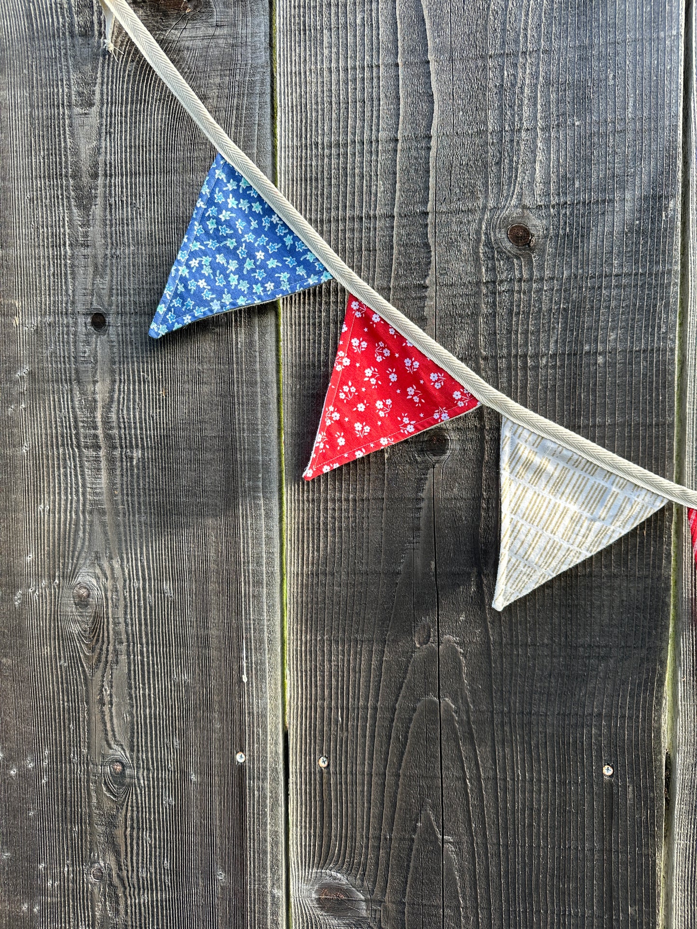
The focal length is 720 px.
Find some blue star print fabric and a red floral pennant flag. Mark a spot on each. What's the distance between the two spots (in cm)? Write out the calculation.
Blue star print fabric: at (233, 255), depth ~ 42.3 cm
Red floral pennant flag: at (379, 393), depth ~ 42.6 cm
Difference across the image ~ 11.8 cm
Depth difference = 42.6 - 42.3 = 0.3 cm
Straight-line distance = sqrt(difference across the image**2 + depth difference**2) = sqrt(11.8**2 + 0.3**2) = 11.8 cm
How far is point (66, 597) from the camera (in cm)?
48.5
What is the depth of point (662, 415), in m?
0.432
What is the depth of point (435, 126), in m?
0.434
